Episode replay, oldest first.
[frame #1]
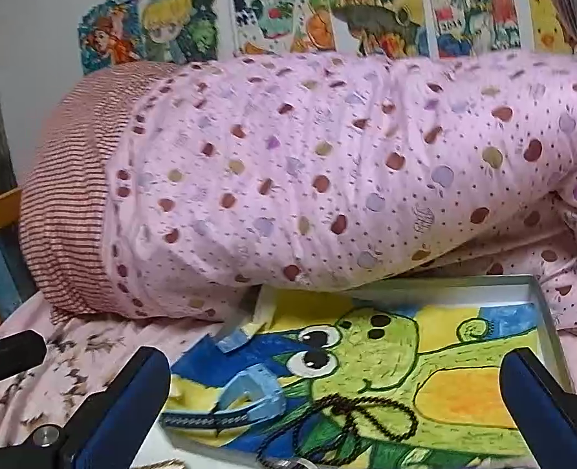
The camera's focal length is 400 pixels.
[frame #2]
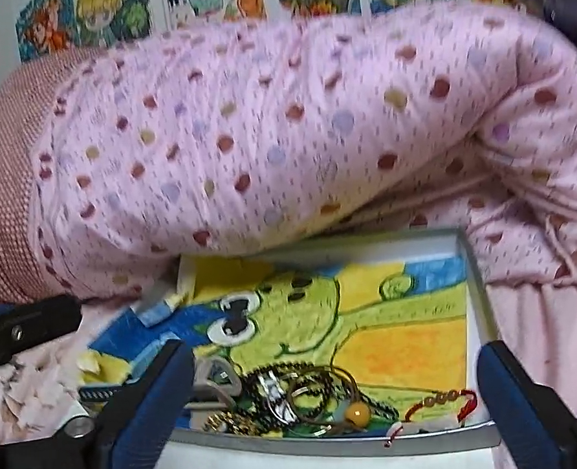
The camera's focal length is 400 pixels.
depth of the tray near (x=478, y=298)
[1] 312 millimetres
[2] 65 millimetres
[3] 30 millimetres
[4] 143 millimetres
1
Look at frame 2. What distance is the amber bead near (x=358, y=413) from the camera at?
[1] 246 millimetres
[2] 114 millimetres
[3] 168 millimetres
1
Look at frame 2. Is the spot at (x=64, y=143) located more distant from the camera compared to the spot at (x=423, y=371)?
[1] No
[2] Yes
2
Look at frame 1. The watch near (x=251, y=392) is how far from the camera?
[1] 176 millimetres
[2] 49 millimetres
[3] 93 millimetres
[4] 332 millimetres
4
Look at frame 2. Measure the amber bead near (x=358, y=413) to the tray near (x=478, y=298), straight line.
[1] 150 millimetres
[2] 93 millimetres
1
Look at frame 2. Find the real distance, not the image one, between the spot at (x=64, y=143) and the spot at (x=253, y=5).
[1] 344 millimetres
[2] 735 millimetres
2
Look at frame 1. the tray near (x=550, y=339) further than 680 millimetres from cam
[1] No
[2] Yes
1
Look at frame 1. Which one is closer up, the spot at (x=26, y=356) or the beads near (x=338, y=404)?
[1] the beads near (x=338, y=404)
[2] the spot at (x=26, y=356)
2
